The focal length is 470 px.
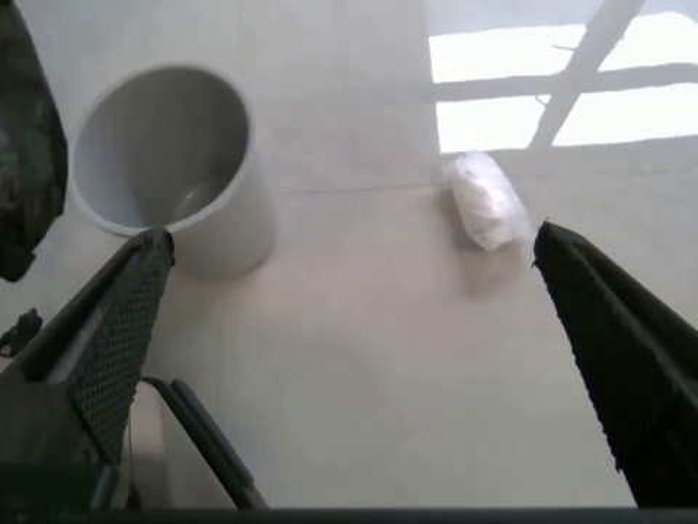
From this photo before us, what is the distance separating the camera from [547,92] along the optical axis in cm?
72.2

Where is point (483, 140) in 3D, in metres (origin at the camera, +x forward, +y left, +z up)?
(0.699, -0.196, 0.178)

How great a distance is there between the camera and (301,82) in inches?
29.05

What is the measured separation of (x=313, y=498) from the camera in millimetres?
594

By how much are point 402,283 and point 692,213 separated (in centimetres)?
41.3

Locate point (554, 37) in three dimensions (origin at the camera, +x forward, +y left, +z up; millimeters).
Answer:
(752, -323, 354)

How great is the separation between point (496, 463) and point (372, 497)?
163 millimetres

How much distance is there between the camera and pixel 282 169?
700 millimetres

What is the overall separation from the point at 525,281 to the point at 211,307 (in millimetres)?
433

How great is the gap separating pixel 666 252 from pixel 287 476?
589 millimetres

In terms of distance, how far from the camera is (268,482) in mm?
598

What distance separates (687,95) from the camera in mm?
721

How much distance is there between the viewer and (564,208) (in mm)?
672

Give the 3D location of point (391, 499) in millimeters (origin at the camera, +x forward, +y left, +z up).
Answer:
(590, -54, -298)

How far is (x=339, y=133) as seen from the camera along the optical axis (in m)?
0.717

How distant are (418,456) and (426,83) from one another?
54.0cm

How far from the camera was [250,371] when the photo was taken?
0.625 metres

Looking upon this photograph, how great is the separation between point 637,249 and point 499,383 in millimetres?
265
